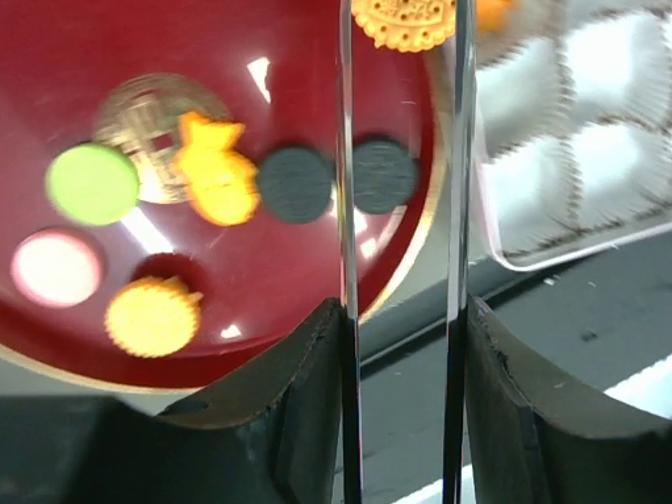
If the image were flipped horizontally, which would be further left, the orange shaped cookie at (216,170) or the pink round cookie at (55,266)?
The orange shaped cookie.

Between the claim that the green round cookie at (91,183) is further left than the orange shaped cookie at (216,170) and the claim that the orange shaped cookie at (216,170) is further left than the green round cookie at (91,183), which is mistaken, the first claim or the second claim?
The second claim.

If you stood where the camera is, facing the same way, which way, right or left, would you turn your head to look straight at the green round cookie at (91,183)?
Left.

